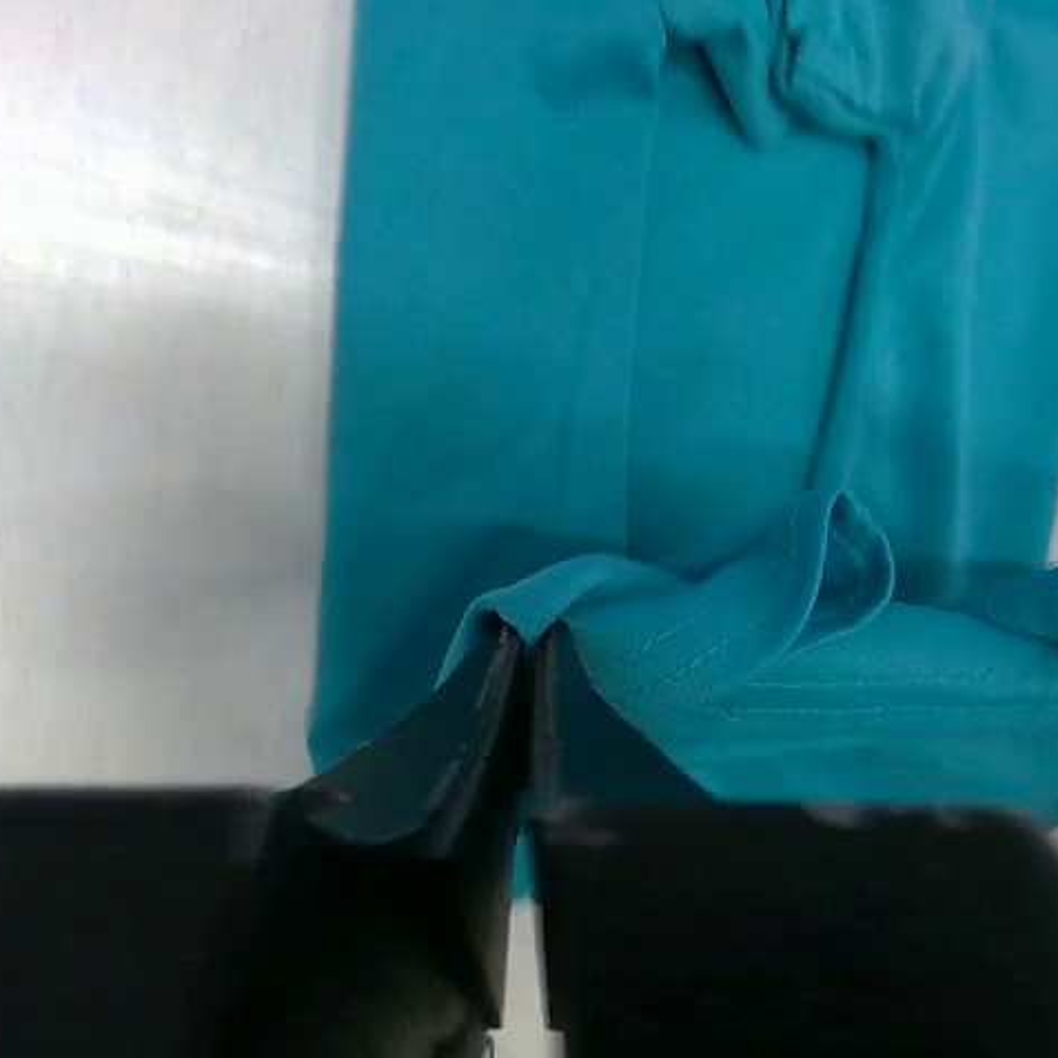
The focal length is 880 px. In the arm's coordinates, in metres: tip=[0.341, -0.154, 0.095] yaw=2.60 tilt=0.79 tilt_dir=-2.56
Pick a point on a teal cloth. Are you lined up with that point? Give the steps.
Teal cloth: at (726, 282)
Going straight down, the gripper lands at: (427, 555)
Gap right in the picture ≈ 0.083 m
Gap up in the picture ≈ 0.067 m
Picture right, in the arm's axes = (cos(yaw), sin(yaw)) = (cos(2.60), sin(2.60)) = (-0.857, 0.516)
Picture up, in the arm's axes = (-sin(yaw), cos(yaw)) = (-0.516, -0.857)
Move = gap right × picture right + gap up × picture up = 0.083 × (-0.857, 0.516) + 0.067 × (-0.516, -0.857) = (-0.106, -0.015) m
Target = tip + move = (0.341, -0.154) + (-0.106, -0.015) = (0.235, -0.169) m
Distance to move = √((-0.106)² + (-0.015)²) = 0.107 m
Lined up (within 0.02 m)? 0.107 ≥ 0.02, so no
